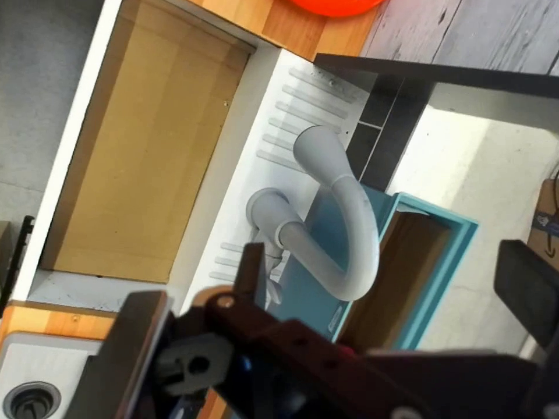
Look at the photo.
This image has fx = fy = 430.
Measured from the camera, the point at (x=551, y=110) is 23.9 cm away.
Relative to the camera, the point at (x=118, y=322) sits at a depth of 10.7 cm.
Relative to the camera, the point at (x=210, y=188) sits at a depth of 51.9 cm.
In this photo, of the point at (x=329, y=124) and the point at (x=416, y=105), the one closer to the camera is the point at (x=416, y=105).
Measured from the camera, the point at (x=202, y=146) is 53.9 cm away.
Looking through the camera, the point at (x=469, y=387) is about 8.3 cm away.
The estimated distance from the point at (x=551, y=110) to the point at (x=329, y=124) is 27.1 cm.
